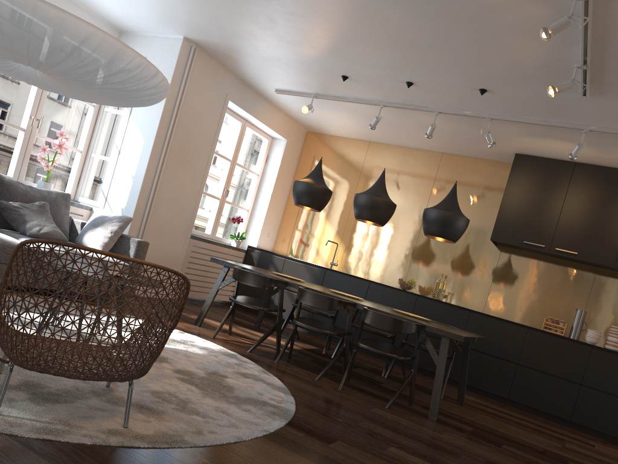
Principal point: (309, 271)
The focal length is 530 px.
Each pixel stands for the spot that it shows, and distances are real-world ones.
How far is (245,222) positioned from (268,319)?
1.49 metres

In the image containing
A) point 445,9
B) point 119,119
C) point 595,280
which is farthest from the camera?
point 119,119

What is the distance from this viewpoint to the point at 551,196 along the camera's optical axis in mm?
5994

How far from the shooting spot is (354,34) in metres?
4.38

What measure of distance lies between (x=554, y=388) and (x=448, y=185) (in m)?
2.86

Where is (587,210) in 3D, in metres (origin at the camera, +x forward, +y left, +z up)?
(5.82, -3.03, 0.67)

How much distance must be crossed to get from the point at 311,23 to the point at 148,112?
2165 millimetres

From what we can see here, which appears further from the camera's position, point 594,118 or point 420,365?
point 420,365

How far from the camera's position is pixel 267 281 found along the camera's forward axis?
181 inches

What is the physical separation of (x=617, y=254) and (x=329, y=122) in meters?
3.85

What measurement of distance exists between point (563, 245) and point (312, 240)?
337 centimetres

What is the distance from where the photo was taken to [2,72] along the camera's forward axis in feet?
10.2

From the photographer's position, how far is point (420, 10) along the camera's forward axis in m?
3.72

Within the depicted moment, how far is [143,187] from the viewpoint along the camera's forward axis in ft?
18.4

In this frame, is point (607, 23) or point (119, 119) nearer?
point (607, 23)

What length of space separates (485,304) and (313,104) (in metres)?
3.27

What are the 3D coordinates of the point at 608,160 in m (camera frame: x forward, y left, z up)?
(5.60, -3.14, 1.17)

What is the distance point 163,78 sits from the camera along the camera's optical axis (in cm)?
287

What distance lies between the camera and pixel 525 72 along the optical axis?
418 centimetres

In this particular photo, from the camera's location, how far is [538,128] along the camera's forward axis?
5288 millimetres

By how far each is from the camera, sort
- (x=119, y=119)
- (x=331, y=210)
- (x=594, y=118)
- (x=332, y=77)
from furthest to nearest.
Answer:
(x=119, y=119)
(x=331, y=210)
(x=332, y=77)
(x=594, y=118)

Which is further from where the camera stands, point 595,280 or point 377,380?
point 595,280

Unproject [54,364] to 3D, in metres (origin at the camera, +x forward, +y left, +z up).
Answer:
(1.99, 0.95, -0.34)
